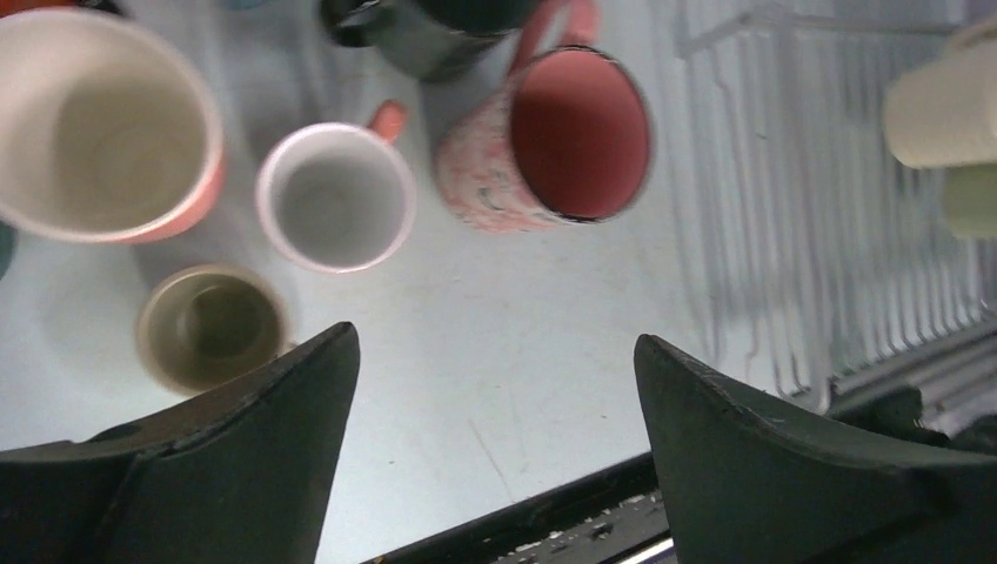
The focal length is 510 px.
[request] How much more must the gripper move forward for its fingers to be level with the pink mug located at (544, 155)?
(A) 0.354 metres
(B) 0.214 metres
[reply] (B) 0.214 metres
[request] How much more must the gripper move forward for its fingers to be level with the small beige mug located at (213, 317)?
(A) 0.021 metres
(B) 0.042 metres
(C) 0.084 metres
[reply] (C) 0.084 metres
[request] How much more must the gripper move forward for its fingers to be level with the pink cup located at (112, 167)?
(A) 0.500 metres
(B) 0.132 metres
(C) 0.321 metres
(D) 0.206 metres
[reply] (B) 0.132 metres
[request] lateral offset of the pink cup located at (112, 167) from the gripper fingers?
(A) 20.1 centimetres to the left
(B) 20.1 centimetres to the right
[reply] (A) 20.1 centimetres to the left
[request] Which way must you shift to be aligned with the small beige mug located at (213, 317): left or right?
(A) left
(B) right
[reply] (A) left
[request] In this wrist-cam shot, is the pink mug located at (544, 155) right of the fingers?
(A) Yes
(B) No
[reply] (A) Yes
